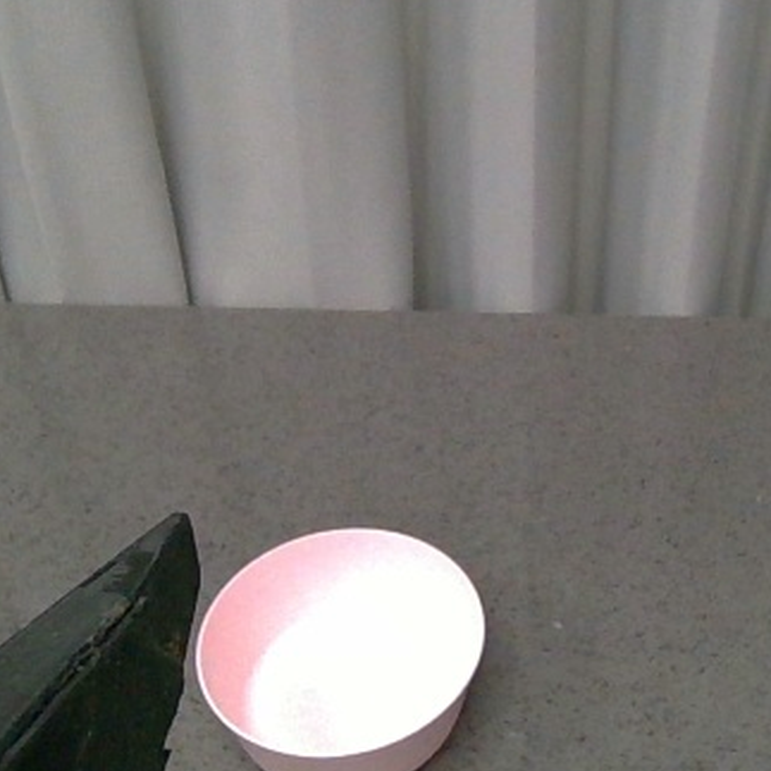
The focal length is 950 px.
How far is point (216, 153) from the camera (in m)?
0.680
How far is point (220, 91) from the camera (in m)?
0.654
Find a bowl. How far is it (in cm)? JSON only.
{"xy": [342, 657], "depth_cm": 44.8}
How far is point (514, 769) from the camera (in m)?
0.396
